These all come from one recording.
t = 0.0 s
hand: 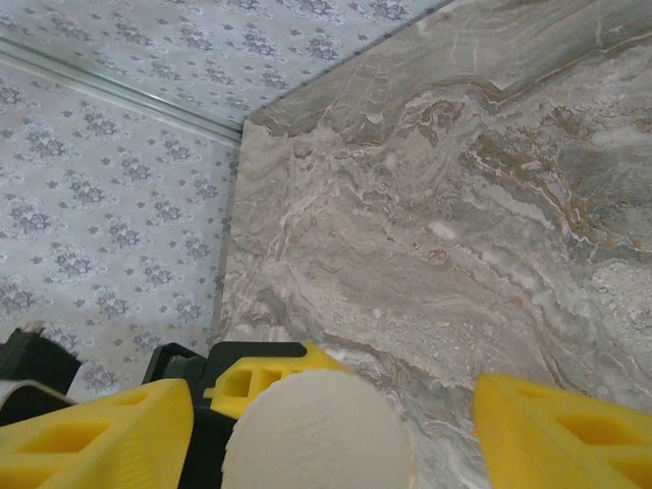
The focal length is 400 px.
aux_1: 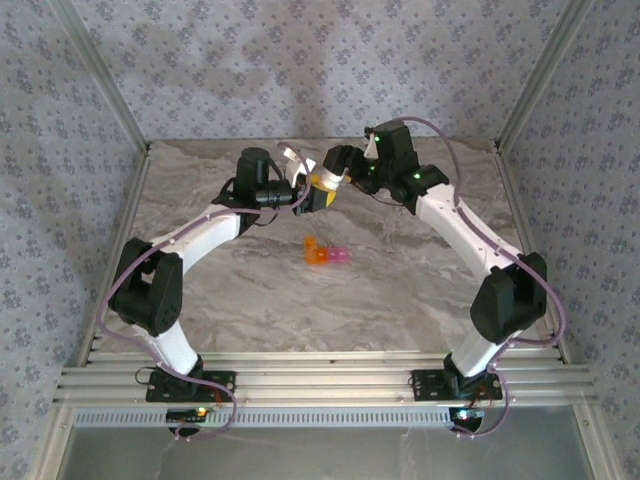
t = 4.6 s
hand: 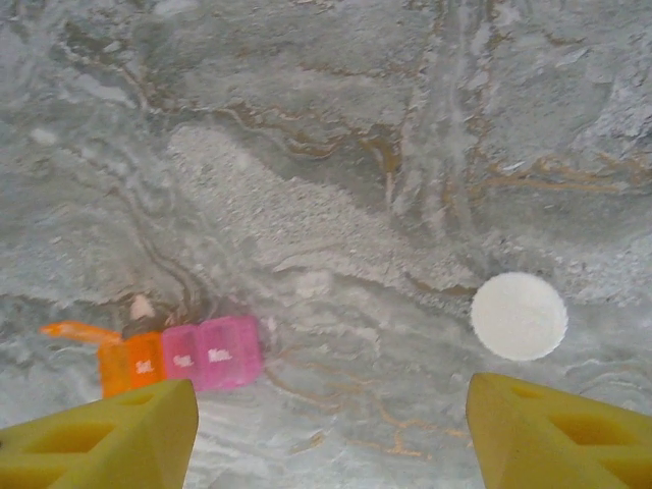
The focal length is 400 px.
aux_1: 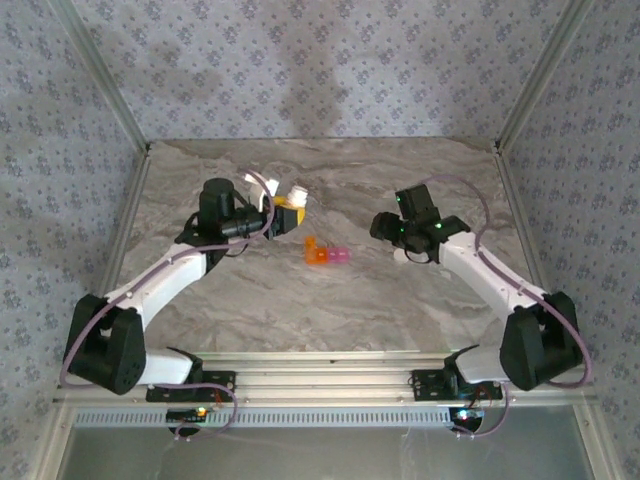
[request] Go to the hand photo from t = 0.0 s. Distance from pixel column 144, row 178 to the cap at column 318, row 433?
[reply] Around 701 mm.
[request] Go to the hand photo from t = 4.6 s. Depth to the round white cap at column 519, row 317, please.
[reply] Around 182 mm.
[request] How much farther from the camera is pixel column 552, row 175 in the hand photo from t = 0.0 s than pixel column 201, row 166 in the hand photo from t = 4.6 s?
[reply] 50 mm.
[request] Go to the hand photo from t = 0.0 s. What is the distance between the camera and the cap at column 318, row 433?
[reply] Around 87 mm.
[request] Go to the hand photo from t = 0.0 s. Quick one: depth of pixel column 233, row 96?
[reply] Around 683 mm.
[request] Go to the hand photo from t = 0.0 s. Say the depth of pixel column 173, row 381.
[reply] Around 87 mm.
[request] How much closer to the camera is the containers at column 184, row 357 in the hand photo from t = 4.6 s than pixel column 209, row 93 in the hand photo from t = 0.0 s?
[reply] 443 mm.
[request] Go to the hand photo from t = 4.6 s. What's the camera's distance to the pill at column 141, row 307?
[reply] Around 281 mm.
